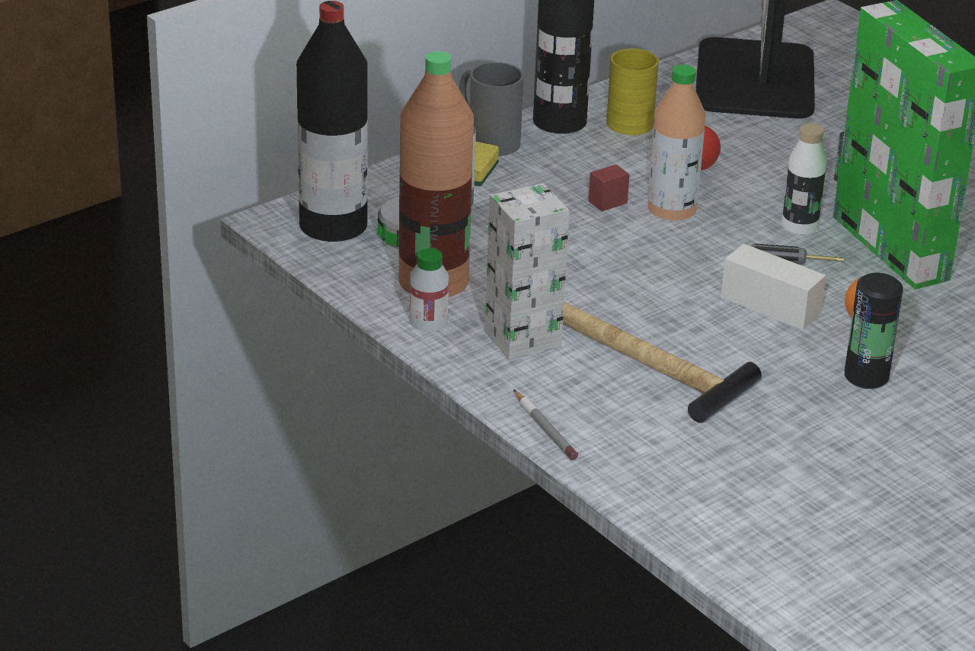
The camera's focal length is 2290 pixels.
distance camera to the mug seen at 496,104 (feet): 10.1
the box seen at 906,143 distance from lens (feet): 9.3
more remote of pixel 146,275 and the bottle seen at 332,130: pixel 146,275
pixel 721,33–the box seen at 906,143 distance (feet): 2.8
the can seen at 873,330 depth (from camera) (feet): 8.7
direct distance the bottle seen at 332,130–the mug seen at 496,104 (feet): 1.0
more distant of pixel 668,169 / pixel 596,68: pixel 596,68
